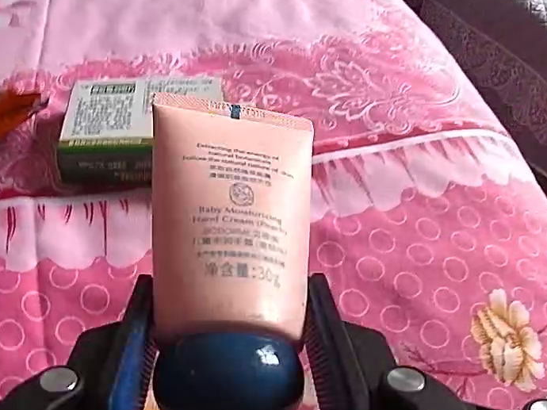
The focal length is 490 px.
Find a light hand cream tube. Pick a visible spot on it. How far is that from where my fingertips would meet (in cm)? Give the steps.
Where the fingertips would meet: at (233, 290), depth ≈ 13.1 cm
Light hand cream tube: at (231, 168), depth ≈ 12.1 cm
Ahead = object depth - fingertip depth = 12.1 - 13.1 = -1.0 cm
Right of the fingertips ≈ 0.0 cm
Down from the fingertips ≈ -3.3 cm
Total distance = √(ahead² + right² + down²) = √((-1.0)² + 0.0² + (-3.3)²) = 3.4 cm
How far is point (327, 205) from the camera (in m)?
0.267
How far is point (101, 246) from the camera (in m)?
0.242
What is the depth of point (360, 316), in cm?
21.8
